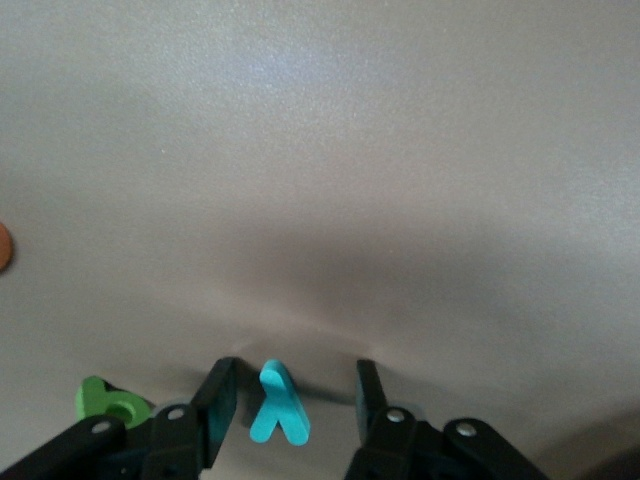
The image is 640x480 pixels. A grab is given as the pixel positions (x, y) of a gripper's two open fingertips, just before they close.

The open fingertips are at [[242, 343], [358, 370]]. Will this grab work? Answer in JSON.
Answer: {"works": false, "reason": "slips"}

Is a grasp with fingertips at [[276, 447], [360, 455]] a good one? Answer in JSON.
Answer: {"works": false, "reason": "slips"}

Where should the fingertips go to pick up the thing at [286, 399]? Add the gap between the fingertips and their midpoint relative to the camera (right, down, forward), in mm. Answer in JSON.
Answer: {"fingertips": [[238, 398], [324, 401]], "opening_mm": 35, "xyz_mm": [-17, 64, 156]}

